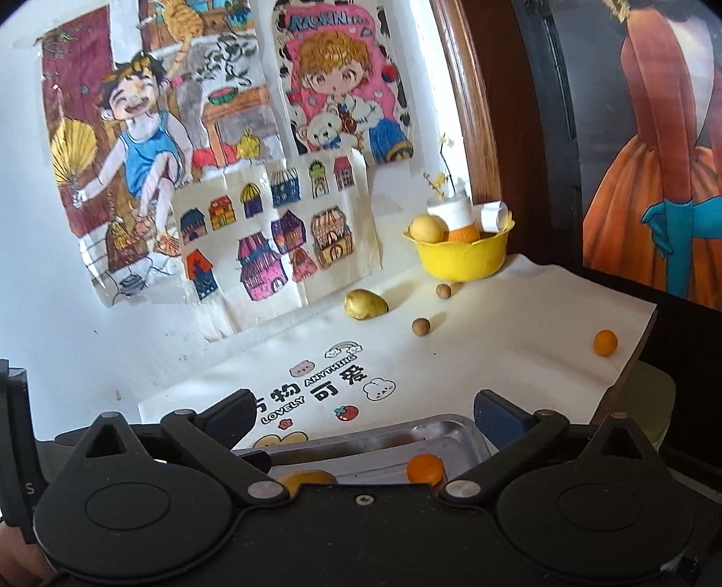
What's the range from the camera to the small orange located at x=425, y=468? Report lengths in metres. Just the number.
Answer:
0.278
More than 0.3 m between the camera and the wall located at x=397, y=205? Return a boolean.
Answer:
true
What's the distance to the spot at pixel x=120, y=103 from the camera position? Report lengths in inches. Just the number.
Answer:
13.1
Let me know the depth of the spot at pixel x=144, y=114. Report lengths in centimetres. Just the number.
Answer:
36.2
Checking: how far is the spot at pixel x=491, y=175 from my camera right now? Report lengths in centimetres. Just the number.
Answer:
62.0
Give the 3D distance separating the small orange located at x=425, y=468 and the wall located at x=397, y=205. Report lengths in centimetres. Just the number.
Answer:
53.2
